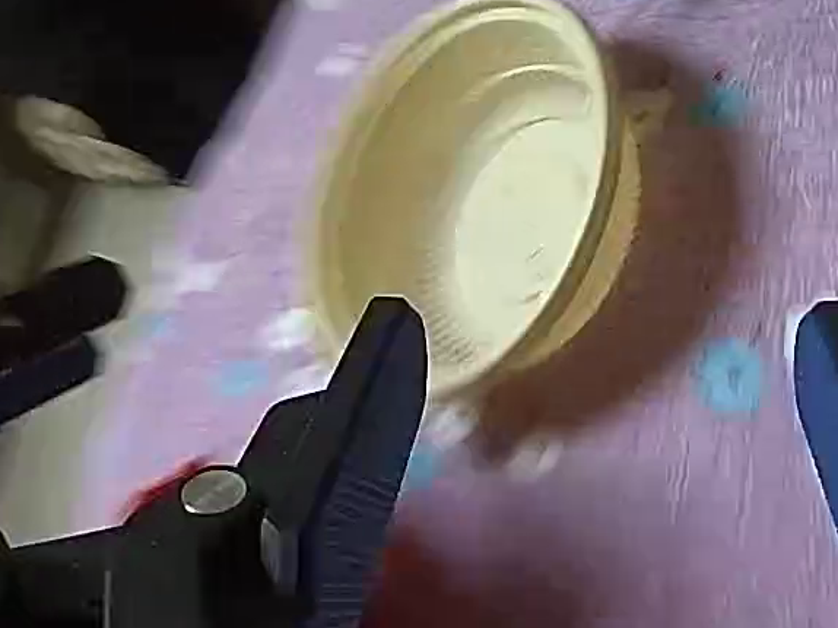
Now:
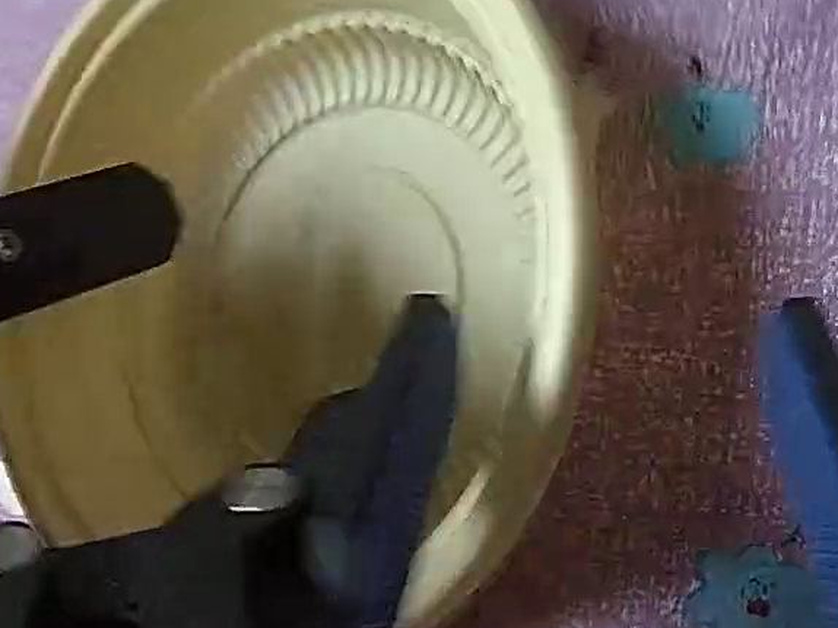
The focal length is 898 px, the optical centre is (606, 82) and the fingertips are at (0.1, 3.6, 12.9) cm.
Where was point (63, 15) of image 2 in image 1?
[352, 92]
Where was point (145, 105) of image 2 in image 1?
[408, 140]
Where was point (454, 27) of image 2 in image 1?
[580, 71]
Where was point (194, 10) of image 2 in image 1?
[437, 70]
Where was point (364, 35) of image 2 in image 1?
[539, 76]
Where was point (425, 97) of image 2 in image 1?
[575, 109]
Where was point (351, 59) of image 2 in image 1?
[534, 91]
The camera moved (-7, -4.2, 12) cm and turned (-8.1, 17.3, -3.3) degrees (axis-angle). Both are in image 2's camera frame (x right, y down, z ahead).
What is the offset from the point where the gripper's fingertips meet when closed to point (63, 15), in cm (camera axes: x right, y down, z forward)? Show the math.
Match in image 1: (352, 92)
Lens distortion: too large to triangulate
Estimated depth ≈ 25.5 cm
Right of the camera ≈ -17.8 cm
Down from the camera ≈ -2.2 cm
Offset = (right, down, depth) − fingertips = (-17.8, -2.2, 25.5) − (0.1, 3.6, 12.9) = (-17.9, -5.8, 12.6) cm
Would closing now pinch that exact spot? no
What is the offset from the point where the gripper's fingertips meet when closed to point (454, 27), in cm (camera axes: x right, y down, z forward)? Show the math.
Match in image 1: (580, 71)
Lens distortion: small
With the camera's turn undone = (580, 71) rotated by (8.1, -17.3, 3.3) degrees = (300, -72)
Parallax in x = 300 − 454 = -154 px
Pixels from centre = 300 − 606 = -306 px
Depth = (focal length × move right − pixels from centre × move ahead) ÷ parallax = (898 × (-7) − (-306) × 12) ÷ (-154) = (-6286 − (-3672)) ÷ (-154) = -2614 ÷ (-154) = 17.0 cm
Right of the camera = (x − centre x) × depth ÷ focal length = (454 − 606) × 17.0 ÷ 898 = -2.9 cm
Down from the camera = (y − centre y) × depth ÷ focal length = (27 − 82) × 17.0 ÷ 898 = -1.0 cm
Offset = (right, down, depth) − fingertips = (-2.9, -1.0, 17.0) − (0.1, 3.6, 12.9) = (-3.0, -4.6, 4.1) cm
Would closing now pinch that exact spot? no
